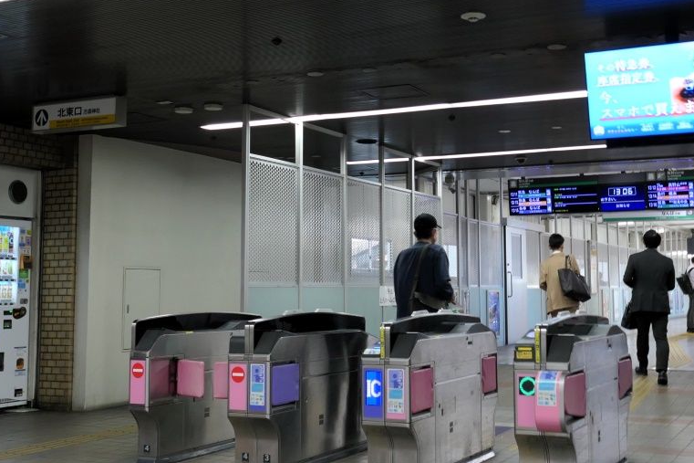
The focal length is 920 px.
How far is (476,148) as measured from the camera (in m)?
13.3

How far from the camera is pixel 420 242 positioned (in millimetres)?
8748

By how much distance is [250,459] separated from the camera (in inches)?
289

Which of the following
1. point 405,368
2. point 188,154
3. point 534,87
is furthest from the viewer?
point 188,154

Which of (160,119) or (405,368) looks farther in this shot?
(160,119)

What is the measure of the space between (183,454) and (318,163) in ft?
22.4

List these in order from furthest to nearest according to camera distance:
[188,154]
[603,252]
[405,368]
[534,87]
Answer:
1. [603,252]
2. [188,154]
3. [534,87]
4. [405,368]

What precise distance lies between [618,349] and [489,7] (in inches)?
112

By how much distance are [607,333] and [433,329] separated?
134 cm

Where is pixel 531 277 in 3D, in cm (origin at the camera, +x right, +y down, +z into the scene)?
(402, 98, 2009)

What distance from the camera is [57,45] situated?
24.7 ft

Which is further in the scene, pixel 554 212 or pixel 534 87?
pixel 554 212

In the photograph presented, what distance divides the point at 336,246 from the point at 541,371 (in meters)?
6.05

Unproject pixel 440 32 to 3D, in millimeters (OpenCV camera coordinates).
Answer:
(744, -1588, 7294)

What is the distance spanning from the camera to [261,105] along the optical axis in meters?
10.2

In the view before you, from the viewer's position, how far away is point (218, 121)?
1111 centimetres

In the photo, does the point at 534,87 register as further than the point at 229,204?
No

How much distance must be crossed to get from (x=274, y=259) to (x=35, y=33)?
13.6 feet

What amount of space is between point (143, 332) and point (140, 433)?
2.76ft

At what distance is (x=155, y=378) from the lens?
303 inches

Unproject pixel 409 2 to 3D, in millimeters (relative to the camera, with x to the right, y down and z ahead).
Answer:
(450, -1633, 6513)

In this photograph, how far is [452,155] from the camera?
14003 mm

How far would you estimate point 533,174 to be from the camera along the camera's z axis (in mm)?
16251
